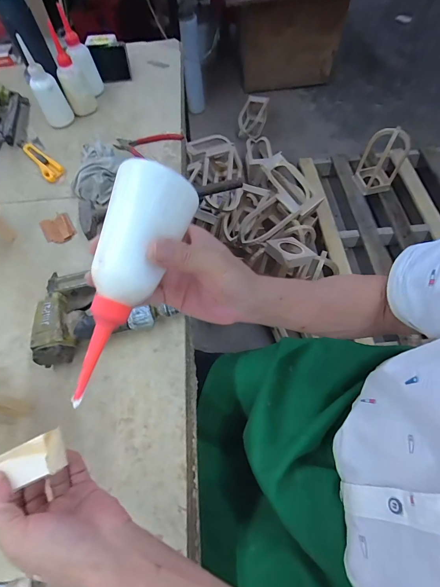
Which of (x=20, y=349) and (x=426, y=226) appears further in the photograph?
(x=426, y=226)

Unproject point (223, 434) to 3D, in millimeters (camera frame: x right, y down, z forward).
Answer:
(5, 259, 542)

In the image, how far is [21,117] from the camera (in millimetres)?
754

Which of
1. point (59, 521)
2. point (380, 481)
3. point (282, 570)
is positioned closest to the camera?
point (59, 521)

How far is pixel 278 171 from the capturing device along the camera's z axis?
4.158 ft

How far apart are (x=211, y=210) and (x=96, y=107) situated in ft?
1.687

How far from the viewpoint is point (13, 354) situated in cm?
44.9

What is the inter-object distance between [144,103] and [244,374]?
727 millimetres

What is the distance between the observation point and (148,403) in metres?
0.409

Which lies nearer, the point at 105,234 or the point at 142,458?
the point at 105,234

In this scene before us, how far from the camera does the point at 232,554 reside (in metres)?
0.397

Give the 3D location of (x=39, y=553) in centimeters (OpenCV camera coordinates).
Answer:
(-12.5, 18.0, 19.9)

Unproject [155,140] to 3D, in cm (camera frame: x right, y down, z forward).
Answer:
(-14.3, -33.4, 66.3)

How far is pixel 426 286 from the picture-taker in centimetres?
29.2

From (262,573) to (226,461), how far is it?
0.158m

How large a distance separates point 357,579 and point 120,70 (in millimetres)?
1049

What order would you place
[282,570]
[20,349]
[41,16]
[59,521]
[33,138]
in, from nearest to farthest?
1. [59,521]
2. [282,570]
3. [20,349]
4. [33,138]
5. [41,16]

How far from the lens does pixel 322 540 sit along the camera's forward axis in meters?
0.331

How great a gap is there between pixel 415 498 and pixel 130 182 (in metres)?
0.328

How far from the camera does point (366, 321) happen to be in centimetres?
34.5

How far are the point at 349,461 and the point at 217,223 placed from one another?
100.0 cm

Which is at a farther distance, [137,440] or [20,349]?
[20,349]

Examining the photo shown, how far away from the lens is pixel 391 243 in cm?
129.6
